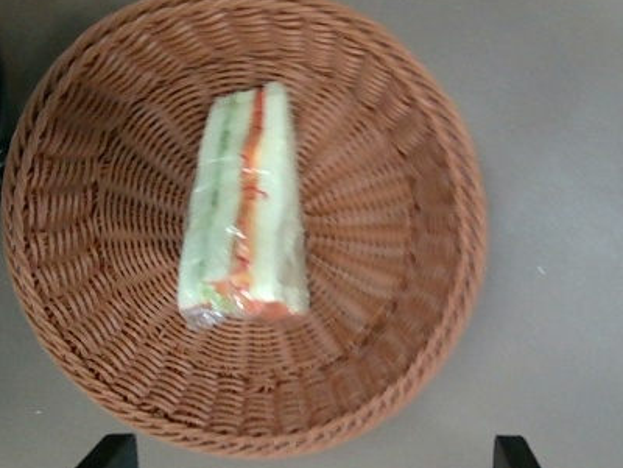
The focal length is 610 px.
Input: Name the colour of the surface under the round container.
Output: The surface is grey.
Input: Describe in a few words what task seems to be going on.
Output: Picking or placing a wrapped sandwich
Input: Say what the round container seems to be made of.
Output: It seems to be made of woven wicker or a similar material.
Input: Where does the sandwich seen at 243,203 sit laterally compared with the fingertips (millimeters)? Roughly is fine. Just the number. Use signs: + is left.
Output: 52
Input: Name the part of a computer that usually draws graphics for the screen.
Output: The graphics processor (GPU)
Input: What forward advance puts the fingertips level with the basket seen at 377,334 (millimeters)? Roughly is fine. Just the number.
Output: 247
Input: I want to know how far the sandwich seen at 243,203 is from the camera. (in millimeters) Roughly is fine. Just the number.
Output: 325
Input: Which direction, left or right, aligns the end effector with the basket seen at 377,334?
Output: right
